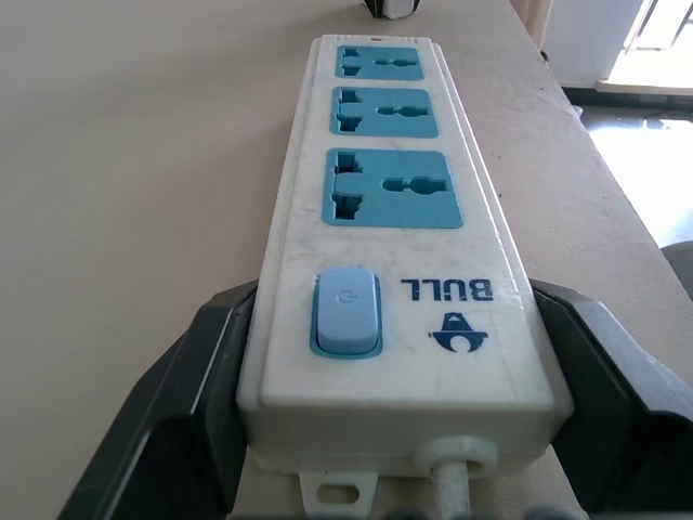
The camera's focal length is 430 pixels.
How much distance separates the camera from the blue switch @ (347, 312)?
77 mm
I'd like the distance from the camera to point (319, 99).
148 mm
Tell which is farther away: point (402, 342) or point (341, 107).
point (341, 107)
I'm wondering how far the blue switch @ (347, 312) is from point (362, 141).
67 mm
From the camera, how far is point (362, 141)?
127 mm
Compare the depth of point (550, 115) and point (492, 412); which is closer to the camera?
point (492, 412)
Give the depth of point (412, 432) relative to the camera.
73 mm
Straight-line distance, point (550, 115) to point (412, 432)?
183 mm
